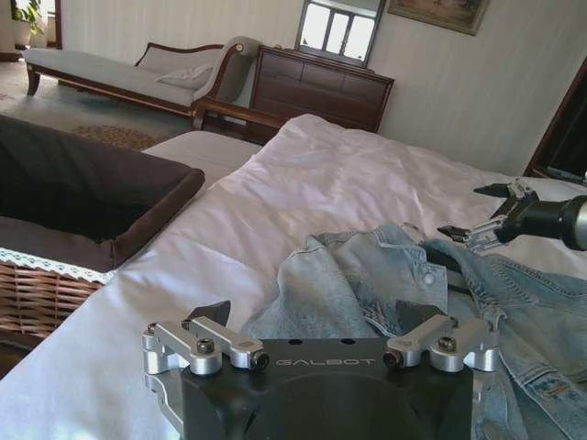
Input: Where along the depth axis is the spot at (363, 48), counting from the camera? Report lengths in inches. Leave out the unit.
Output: 122
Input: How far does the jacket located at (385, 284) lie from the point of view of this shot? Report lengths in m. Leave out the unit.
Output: 0.47
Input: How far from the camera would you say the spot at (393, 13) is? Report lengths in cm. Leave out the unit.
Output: 297
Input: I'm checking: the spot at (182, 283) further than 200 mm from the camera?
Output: Yes.
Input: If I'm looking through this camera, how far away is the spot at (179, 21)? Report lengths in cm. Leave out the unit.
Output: 317
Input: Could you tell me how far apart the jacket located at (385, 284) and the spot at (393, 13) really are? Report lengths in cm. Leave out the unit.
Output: 318
